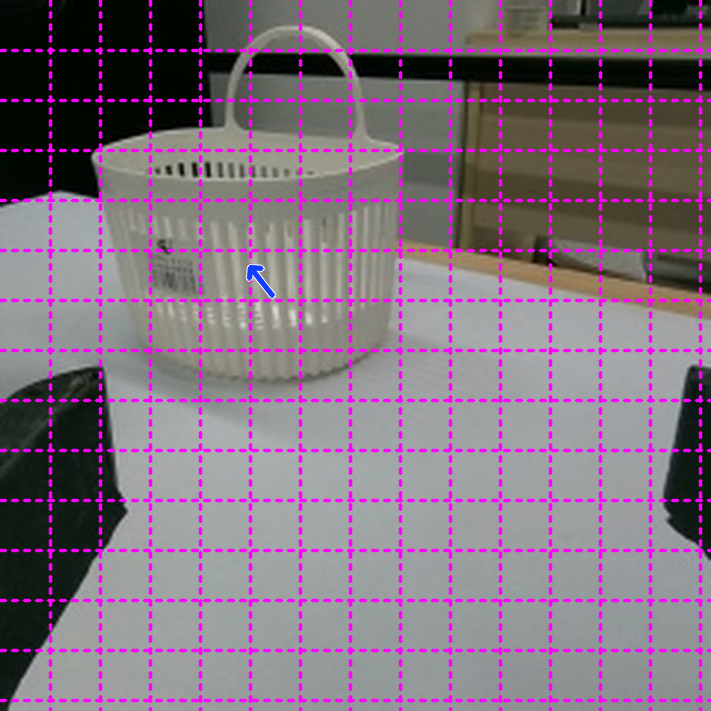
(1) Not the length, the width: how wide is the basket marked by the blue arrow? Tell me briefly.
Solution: I'd say 0.158 m.
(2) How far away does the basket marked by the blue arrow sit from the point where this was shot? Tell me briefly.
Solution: Close to 0.286 m.
